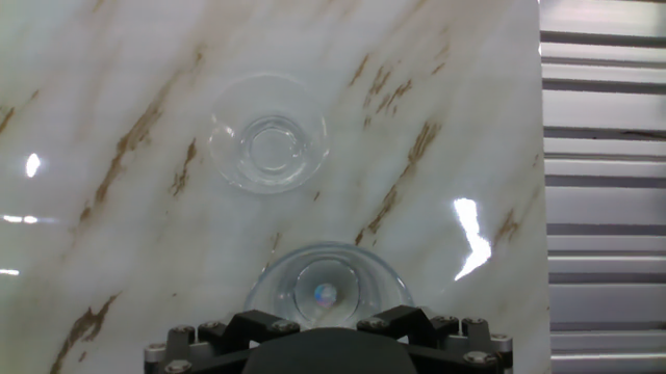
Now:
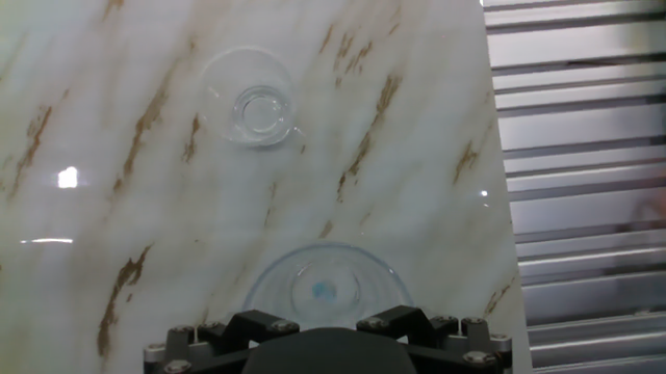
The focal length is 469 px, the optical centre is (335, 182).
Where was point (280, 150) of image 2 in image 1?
[290, 194]
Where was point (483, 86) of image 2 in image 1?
[532, 147]
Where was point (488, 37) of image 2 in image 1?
[543, 92]
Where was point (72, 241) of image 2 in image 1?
[20, 274]
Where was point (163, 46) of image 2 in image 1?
[164, 53]
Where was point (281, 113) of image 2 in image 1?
[296, 150]
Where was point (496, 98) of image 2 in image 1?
[546, 162]
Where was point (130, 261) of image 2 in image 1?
[89, 311]
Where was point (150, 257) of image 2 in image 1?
[114, 307]
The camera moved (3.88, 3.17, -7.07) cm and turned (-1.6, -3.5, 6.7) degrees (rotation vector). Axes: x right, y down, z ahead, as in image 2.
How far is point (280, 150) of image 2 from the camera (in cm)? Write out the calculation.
Same point in image 1: (290, 194)
Lens distortion: small
Corrected for the turn = (290, 194) rotated by (1.6, 3.5, -6.7) degrees = (320, 184)
Disparity in x = 320 − 280 = 40 px
Pixels from centre = 320 − 335 = -15 px
Depth = (focal length × move right − pixels from centre × move ahead) ÷ disparity = (469 × 3.88 − (-15) × (-7.07)) ÷ 40 = (1819.72 − 106.05) ÷ 40 = 1713.67 ÷ 40 = 42.8 cm
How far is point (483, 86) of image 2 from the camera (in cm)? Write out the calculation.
Same point in image 1: (532, 147)
Lens distortion: small
Corrected for the turn = (532, 147) rotated by (1.6, 3.5, -6.7) degrees = (561, 107)
Disparity in x = 561 − 483 = 78 px
Pixels from centre = 561 − 335 = 226 px
Depth = (focal length × move right − pixels from centre × move ahead) ÷ disparity = (469 × 3.88 − 226 × (-7.07)) ÷ 78 = (1819.72 − (-1597.82)) ÷ 78 = 3417.54 ÷ 78 = 43.8 cm
